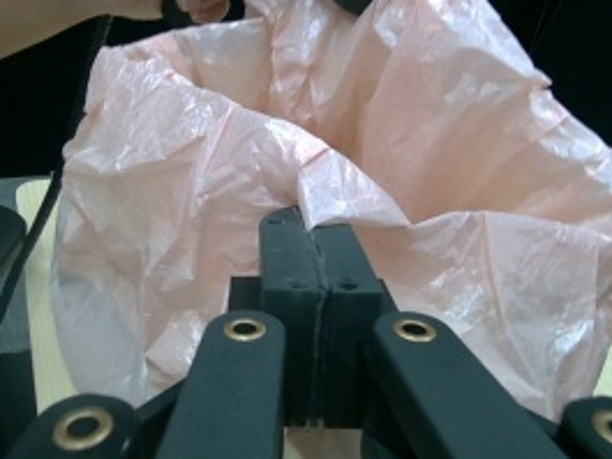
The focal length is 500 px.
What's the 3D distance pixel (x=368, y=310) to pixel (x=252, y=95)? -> approx. 18.4 cm
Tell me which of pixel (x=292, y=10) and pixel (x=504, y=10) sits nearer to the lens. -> pixel (x=292, y=10)
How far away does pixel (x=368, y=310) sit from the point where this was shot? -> approx. 8.0 cm
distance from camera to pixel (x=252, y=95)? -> approx. 24.3 cm
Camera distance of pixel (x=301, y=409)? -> approx. 8.2 cm
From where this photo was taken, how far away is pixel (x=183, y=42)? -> approx. 22.6 cm
